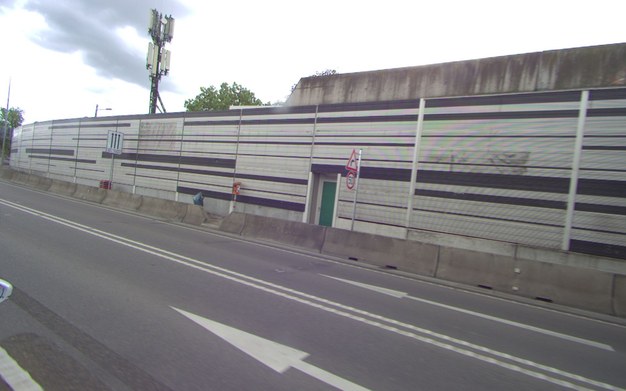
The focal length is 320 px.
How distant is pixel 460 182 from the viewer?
9.63 meters

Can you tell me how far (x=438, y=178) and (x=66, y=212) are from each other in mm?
13681

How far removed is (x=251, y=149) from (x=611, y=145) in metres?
11.8

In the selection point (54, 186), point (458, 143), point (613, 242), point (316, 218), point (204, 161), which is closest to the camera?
point (613, 242)

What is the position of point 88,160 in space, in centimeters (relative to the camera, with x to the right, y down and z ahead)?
(-1516, -281, 2161)

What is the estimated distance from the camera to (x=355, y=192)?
11.3 meters

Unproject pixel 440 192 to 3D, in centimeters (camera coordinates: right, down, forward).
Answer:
(389, -36, 990)

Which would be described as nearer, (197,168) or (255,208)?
(255,208)

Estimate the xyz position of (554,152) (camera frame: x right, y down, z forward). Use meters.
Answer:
(6.35, -1.33, 8.49)

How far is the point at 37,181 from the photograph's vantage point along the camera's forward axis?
2269 centimetres

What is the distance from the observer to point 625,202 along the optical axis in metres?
7.75

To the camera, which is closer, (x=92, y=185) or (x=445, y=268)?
(x=445, y=268)

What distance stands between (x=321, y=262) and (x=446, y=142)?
524cm

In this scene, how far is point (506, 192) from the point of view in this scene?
29.6 ft

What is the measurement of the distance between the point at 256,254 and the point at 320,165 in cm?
476

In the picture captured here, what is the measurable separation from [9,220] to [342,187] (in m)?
9.98

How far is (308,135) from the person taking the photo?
41.1 feet

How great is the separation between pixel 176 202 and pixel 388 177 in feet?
31.3

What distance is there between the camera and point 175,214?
14420 mm

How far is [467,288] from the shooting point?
767 centimetres

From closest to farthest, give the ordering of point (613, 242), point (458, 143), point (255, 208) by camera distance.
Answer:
point (613, 242), point (458, 143), point (255, 208)

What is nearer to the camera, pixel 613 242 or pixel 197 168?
pixel 613 242

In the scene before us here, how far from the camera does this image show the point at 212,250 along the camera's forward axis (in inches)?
335
